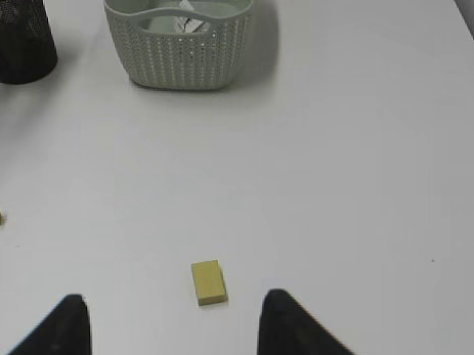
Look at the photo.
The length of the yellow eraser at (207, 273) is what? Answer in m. About 0.032 m, I think.
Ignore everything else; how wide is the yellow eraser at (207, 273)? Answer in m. It measures about 0.022 m.
